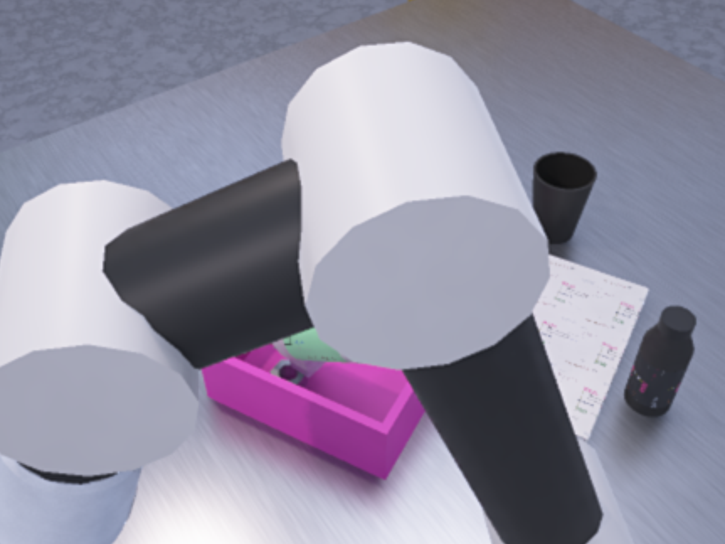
> Could you estimate how far the cup at (x=560, y=202) is from the camera (cm)?
92.6 cm
> So which is further, the point at (x=643, y=197) or the bottle at (x=661, y=362)?
The point at (x=643, y=197)
> What's the camera depth reading for the point at (x=26, y=133) (cm)?
231.8 cm
> How far are the cup at (x=560, y=202) and the bottle at (x=661, y=362) from each other (cm)?
23.7 cm
> Tell me the distance between the camera and the point at (x=248, y=376). Give it in cm.
76.4 cm
> Tell me how far into the scene the point at (x=27, y=435) sits, measured from the camera. Give it in cm.
32.7 cm
